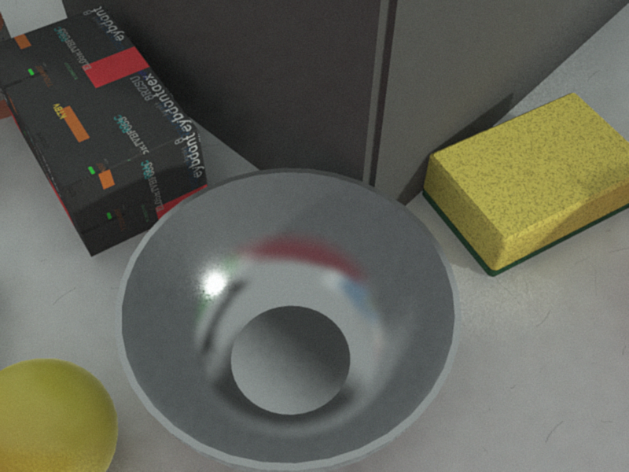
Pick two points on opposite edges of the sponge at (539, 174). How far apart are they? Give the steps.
Real span ≈ 11.4 cm
Edges: (446, 223), (619, 134)
Span in the image = √((619 - 446)² + (223 - 134)²) = 195 px
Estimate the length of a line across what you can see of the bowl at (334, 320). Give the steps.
Real span ≈ 15.4 cm
Edges: (115, 320), (461, 320)
Span in the image = 461 - 115 = 346 px
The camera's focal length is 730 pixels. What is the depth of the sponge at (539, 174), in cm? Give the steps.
Depth = focal length × real span / span in the image = 730 × 11.4 / 195 = 42.7 cm
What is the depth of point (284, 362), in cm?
38.2
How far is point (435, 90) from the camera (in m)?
0.38
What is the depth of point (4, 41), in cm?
43.6
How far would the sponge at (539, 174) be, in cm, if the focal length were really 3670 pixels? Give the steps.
Depth = focal length × real span / span in the image = 3670 × 11.4 / 195 = 214.6 cm
